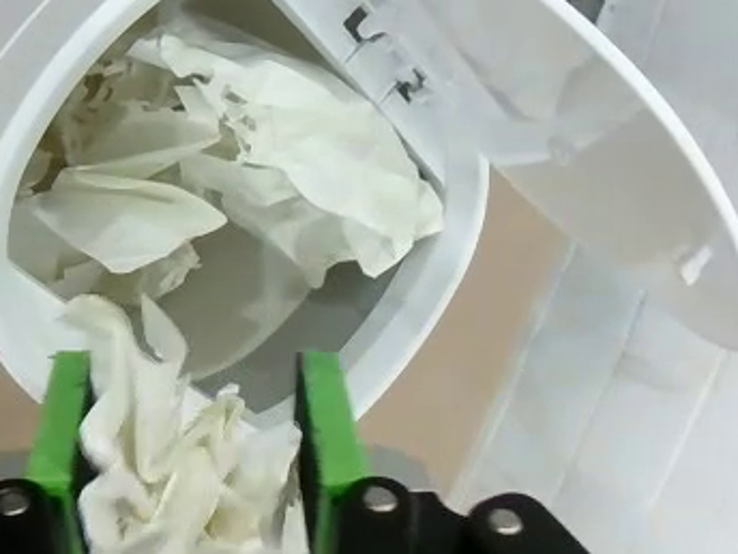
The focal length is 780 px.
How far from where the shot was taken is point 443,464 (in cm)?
47.9

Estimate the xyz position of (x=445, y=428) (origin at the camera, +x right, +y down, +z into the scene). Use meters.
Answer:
(0.047, 0.091, 0.466)

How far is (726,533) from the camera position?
49.32 inches

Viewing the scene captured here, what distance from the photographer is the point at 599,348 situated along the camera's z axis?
1.532m

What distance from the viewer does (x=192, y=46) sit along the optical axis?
18.3cm

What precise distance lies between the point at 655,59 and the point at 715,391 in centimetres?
68.9

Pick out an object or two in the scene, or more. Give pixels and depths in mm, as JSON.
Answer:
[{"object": "paper", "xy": [174, 477], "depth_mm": 130}]

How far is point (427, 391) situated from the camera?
1.458 feet

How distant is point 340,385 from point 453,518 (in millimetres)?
37

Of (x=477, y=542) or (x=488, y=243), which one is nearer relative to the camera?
(x=477, y=542)

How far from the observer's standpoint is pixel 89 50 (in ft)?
0.479

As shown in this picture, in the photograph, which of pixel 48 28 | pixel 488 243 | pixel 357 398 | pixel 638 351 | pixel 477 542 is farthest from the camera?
pixel 638 351

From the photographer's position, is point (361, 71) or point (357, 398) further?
point (357, 398)

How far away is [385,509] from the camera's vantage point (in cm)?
10.4

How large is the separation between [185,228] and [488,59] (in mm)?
88

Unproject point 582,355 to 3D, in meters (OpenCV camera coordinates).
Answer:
(0.439, 0.163, 1.562)

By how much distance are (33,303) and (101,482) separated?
0.056 metres

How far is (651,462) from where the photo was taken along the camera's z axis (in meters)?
1.399
